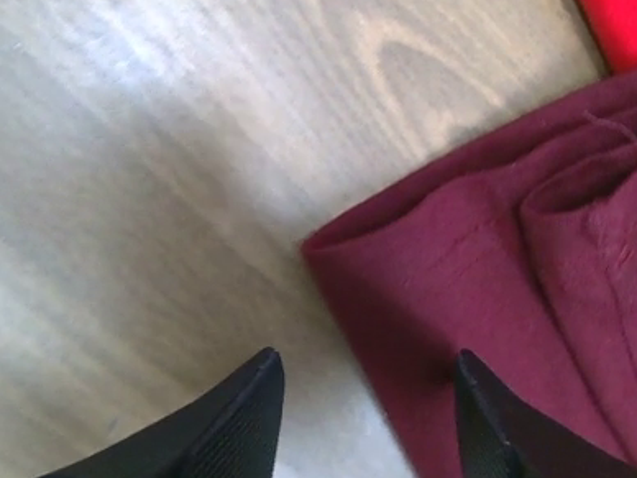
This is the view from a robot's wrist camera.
- I want to know how far pixel x=429, y=128 is from the camera. (Unit: centimeters) Use a full sentence.
- Measured from the camera, pixel x=429, y=128 is 15.7 centimeters away.
- please estimate depth for pixel x=585, y=23
(Unit: centimeters) Use a full sentence.
- The distance from the camera to pixel x=585, y=23 comes out to 16.3 centimeters.
- What distance separates pixel x=407, y=178 from the camera in centimeters? Use a full sentence.
- The z-distance from the camera to pixel x=407, y=178 is 15.6 centimeters.
